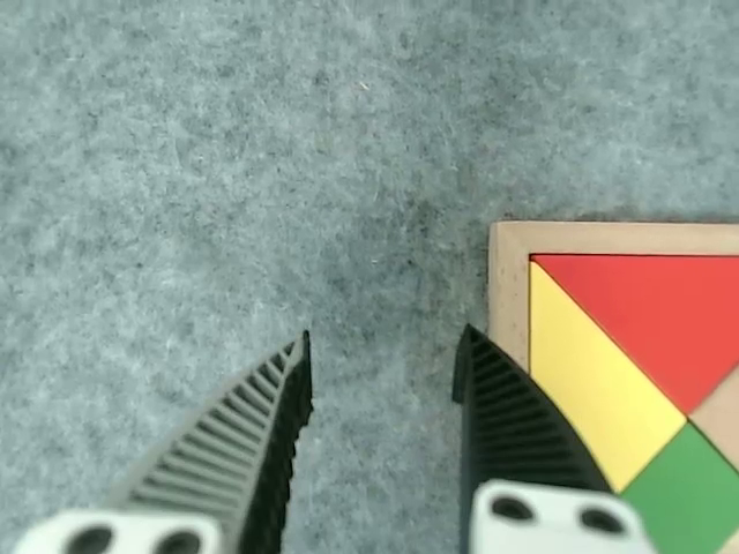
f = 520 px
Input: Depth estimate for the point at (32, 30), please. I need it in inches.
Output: approximately 5.9 inches
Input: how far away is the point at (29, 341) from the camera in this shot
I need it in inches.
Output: approximately 5.8 inches
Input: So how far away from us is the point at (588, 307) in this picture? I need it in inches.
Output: approximately 6.1 inches
